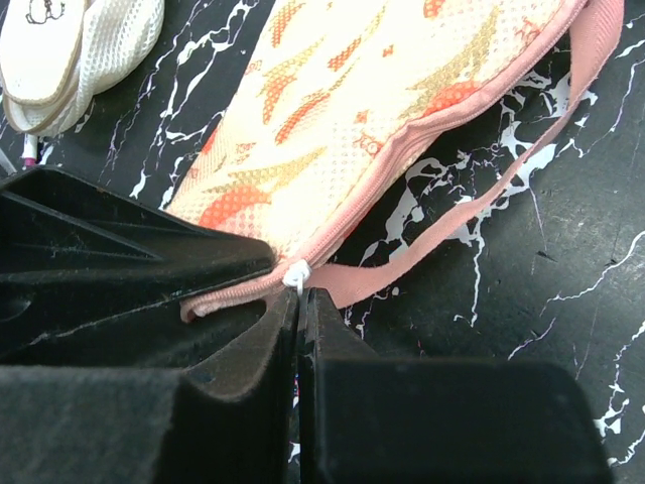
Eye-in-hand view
Work out how far the zip at column 421, row 131 is from the loose pink strap at column 443, row 228.
=> ~7.8 centimeters
Report the depth value at the loose pink strap at column 443, row 228.
=> Estimated at 22.2 centimeters.
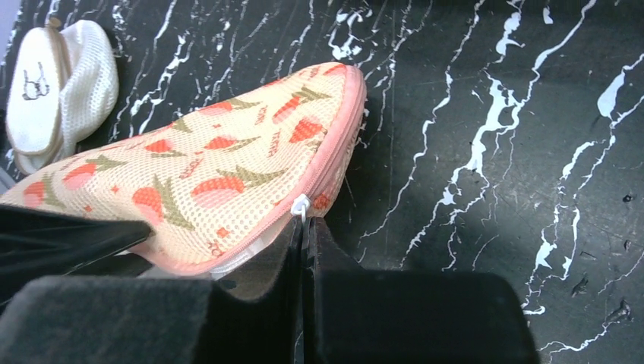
Work out how far the peach-orange padded laundry bag at column 213, row 174 is from the small black outline icon at column 33, row 80.
=> ~38.9 centimeters
Report the depth value at pixel column 611, row 160.
=> Estimated at 18.9 centimeters.
